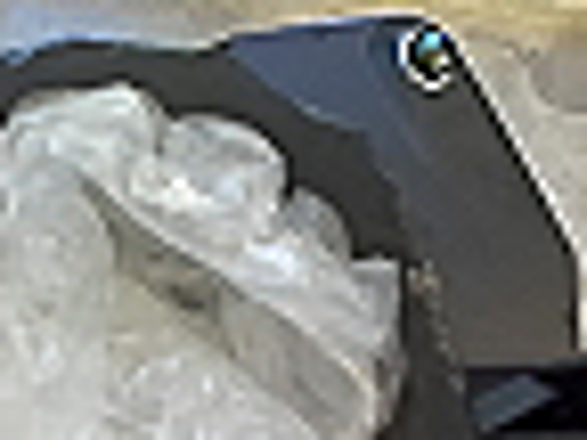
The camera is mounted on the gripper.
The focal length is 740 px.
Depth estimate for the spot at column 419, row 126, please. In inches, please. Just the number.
24.1
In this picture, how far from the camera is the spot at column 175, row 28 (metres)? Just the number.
0.866
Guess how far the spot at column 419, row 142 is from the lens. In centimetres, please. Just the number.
60.4
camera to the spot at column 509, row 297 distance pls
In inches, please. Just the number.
23.4
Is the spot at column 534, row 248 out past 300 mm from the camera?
Yes.
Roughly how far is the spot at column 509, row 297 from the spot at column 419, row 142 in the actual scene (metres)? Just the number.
0.134
